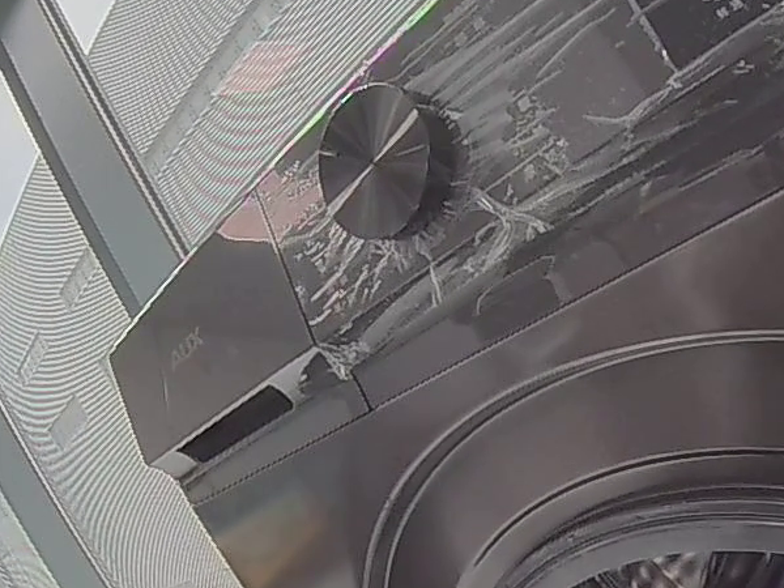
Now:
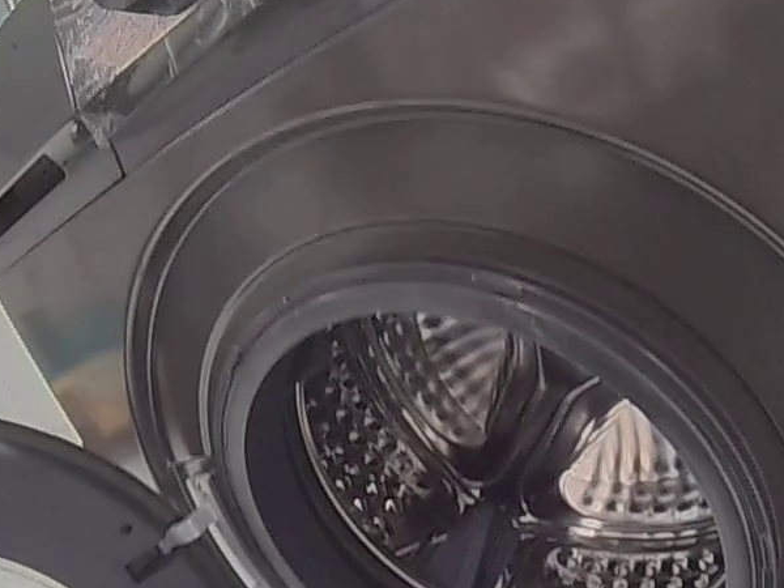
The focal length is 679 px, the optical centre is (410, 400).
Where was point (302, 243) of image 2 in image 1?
[591, 478]
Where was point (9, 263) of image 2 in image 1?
[218, 489]
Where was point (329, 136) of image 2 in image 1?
[635, 368]
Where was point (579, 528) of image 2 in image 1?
out of view
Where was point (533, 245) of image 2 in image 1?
out of view
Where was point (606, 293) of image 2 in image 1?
out of view
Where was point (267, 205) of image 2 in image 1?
[550, 440]
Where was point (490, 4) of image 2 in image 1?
out of view
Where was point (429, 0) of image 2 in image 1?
[763, 221]
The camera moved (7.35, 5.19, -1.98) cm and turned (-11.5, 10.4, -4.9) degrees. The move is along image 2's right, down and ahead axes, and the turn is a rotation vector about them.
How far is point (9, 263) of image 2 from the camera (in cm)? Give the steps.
Match in image 1: (218, 489)
Lens distortion: too large to triangulate
Estimated depth ≈ 42.0 cm
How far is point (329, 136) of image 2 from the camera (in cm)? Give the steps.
Match in image 1: (635, 368)
Lens distortion: too large to triangulate
Estimated depth ≈ 26.5 cm
